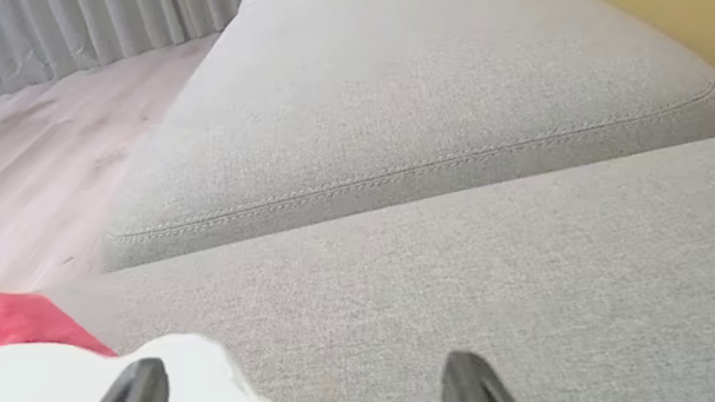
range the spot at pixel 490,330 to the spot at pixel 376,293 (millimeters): 59
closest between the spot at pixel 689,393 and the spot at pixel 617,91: spot at pixel 689,393
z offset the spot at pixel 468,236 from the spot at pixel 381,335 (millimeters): 68
